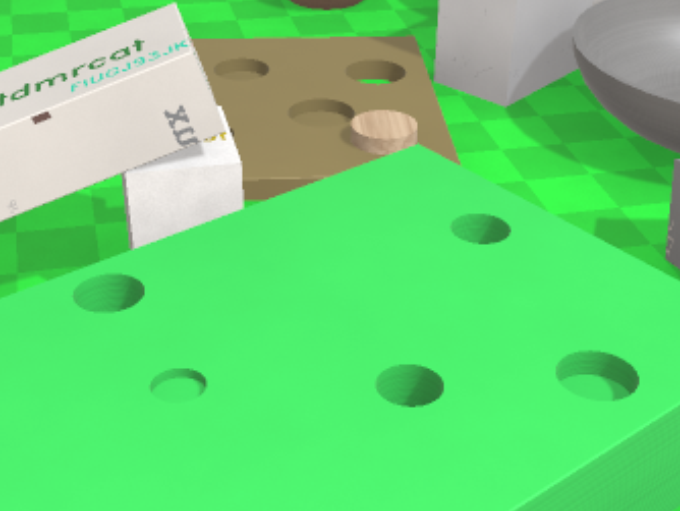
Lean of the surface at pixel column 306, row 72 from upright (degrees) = 90 degrees
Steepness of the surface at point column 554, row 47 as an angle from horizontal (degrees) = 90 degrees
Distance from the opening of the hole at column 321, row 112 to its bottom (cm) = 0.6 cm
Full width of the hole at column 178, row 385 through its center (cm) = 1.4 cm
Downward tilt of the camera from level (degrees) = 32 degrees
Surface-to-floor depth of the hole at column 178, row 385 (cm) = 0.3 cm
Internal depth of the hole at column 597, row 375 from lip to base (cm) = 0.8 cm
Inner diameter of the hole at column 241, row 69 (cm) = 2.6 cm
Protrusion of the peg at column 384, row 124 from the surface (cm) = 0.7 cm
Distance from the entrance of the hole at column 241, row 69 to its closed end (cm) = 0.7 cm
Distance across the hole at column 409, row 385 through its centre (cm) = 1.8 cm
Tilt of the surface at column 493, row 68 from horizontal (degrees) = 90 degrees
